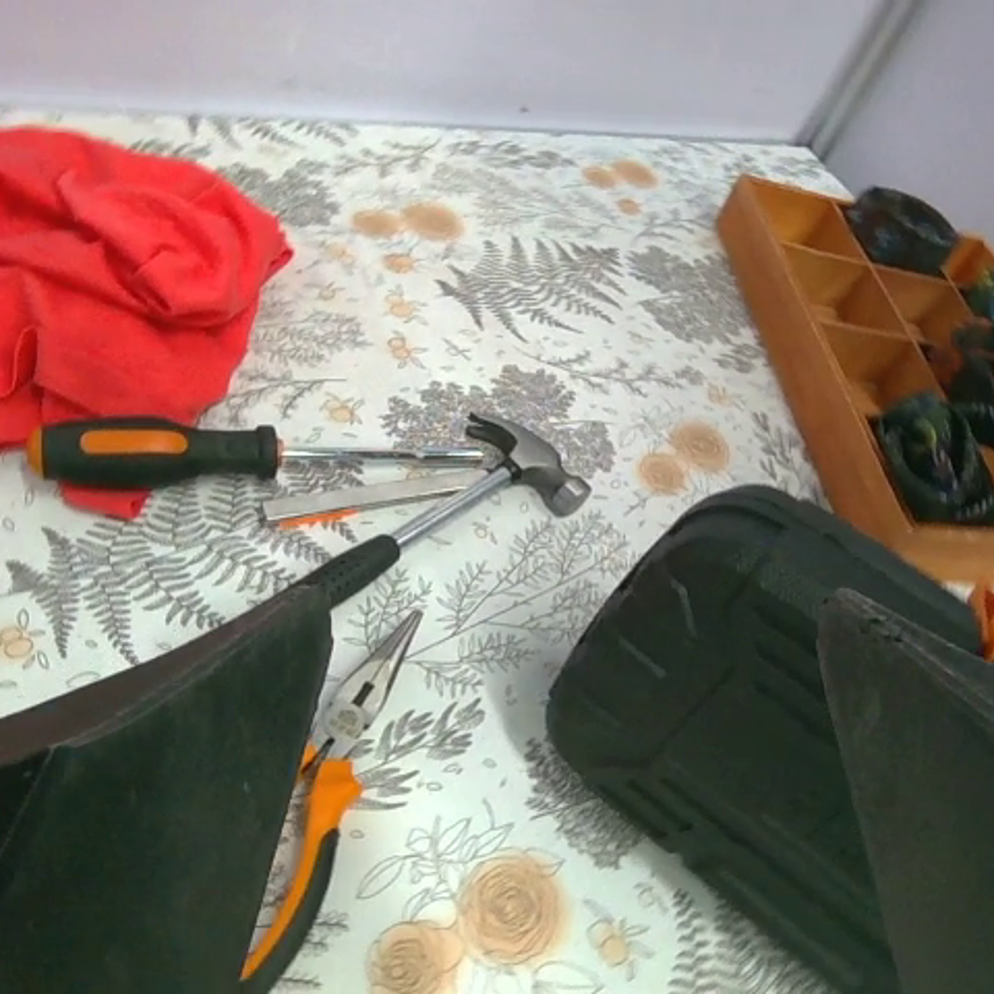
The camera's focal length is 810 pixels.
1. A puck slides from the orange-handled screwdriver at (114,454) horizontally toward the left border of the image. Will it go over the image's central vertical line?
No
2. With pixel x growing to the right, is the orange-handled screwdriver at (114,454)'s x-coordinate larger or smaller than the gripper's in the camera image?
Smaller
